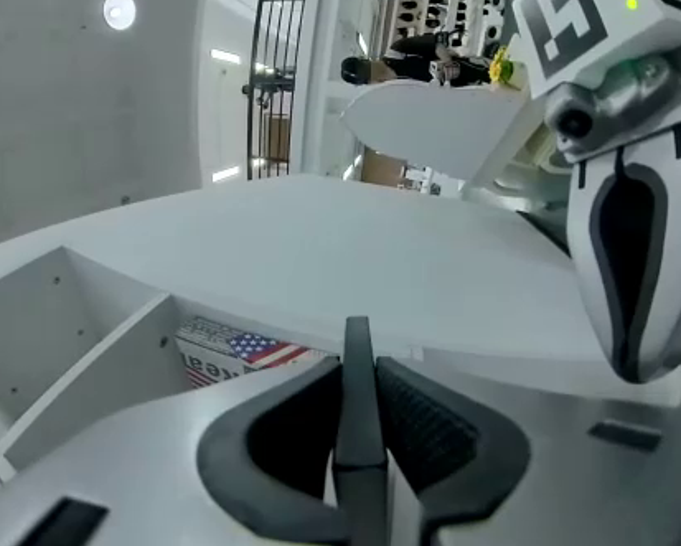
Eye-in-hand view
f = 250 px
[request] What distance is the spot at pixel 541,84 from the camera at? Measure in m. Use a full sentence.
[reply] The depth of the spot at pixel 541,84 is 0.088 m.
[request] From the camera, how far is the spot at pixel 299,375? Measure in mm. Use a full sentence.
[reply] The z-distance from the camera to the spot at pixel 299,375 is 96 mm.
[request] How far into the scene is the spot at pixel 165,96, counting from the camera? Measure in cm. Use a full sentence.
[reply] From the viewpoint of this photo, the spot at pixel 165,96 is 284.0 cm away.
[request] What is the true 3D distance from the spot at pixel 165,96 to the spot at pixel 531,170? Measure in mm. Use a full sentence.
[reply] A string stretched from the spot at pixel 165,96 to the spot at pixel 531,170 would measure 4891 mm.
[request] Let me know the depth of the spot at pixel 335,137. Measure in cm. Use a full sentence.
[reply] Seen from the camera, the spot at pixel 335,137 lies at a depth of 404.6 cm.
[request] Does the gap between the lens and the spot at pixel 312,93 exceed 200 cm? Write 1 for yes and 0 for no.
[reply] 1
